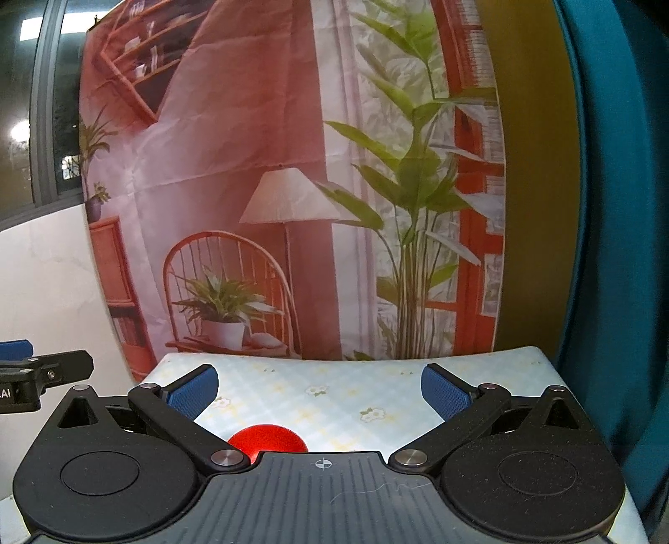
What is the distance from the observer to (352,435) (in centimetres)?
49.1

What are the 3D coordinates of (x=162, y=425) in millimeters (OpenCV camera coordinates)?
(-40, 33, 64)

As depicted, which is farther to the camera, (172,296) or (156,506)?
(172,296)

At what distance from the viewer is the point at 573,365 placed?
568 mm

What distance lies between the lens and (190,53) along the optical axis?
57.1cm

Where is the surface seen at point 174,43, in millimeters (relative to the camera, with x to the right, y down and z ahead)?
(-400, -665, 561)

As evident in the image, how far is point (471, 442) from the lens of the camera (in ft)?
0.192

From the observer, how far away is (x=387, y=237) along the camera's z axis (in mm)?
671

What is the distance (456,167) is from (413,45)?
11.46 inches

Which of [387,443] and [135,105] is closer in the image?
[387,443]

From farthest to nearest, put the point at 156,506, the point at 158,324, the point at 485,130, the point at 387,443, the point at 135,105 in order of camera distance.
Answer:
the point at 158,324 → the point at 135,105 → the point at 485,130 → the point at 387,443 → the point at 156,506

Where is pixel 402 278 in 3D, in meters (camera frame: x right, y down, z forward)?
(0.177, -0.032, 0.698)

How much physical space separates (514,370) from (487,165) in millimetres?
448

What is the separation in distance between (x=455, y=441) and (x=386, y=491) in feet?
0.076

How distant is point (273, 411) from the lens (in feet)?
1.870

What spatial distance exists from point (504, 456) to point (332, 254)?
67.4 cm

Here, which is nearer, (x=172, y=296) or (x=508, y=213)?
(x=508, y=213)

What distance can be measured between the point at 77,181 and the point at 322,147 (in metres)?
0.874

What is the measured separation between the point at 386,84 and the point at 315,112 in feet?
0.545

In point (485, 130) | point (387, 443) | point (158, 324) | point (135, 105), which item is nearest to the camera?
point (387, 443)

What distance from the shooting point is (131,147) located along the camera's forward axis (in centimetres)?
70.3

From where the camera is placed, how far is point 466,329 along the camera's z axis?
70.0 centimetres

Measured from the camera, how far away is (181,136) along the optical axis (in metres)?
0.668
